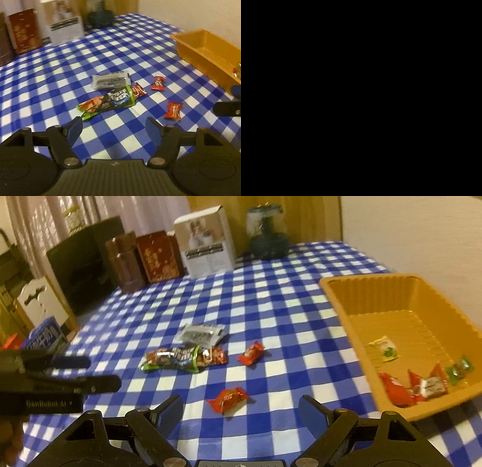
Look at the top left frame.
1. From the camera, how far is the grey sachet at (x=110, y=82) (millimetres)? No need to be exact.
approximately 325 mm
2. The dark red tin at (x=25, y=31): how much farther than the point at (x=58, y=91) (millimetres)? No need to be exact.
approximately 86 mm
3. What's the distance between the point at (x=119, y=5) and the white box at (x=64, y=18) (millimetres)? No need to be exact.
approximately 372 mm
4. Estimate the distance between the camera and the green-edged packet at (x=108, y=102). Answer in millimetres. No need to be exact.
approximately 277 mm
5. Which is the more distant of the point at (x=120, y=49) and the small red bar at (x=139, y=90)?
the point at (x=120, y=49)
